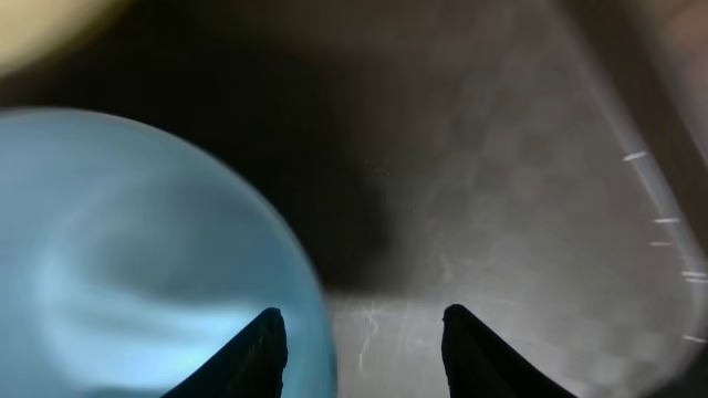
So how far away from us is the point at column 8, row 304 in this picture? Tell me briefly.
Answer:
Looks like 5.1 inches.
Is the separation between the point at column 308, row 296 and the camera under 8 inches? Write 1 for yes and 0 for no.
Answer:
1
I'm checking: the point at column 225, row 122 further than 10 inches from the camera? Write 1 for yes and 0 for no.
Answer:
0
Quick one: the point at column 143, row 349 or the point at column 466, row 349, which is farther out from the camera? Answer in a sentence.
Answer:
The point at column 143, row 349 is further.
Tell me the distance from the viewpoint to the point at column 625, row 221. Tell me briefly.
Answer:
Maybe 5.4 inches.
Could you work out the distance between the point at column 8, row 304 and the point at column 466, row 349? Answer in a sentence.
Answer:
That's roughly 6.2 inches.
Tell me how far into the scene the point at column 690, row 266 sits, measured from the camera. Answer in a sentence.
Answer:
It's roughly 5.5 inches from the lens.
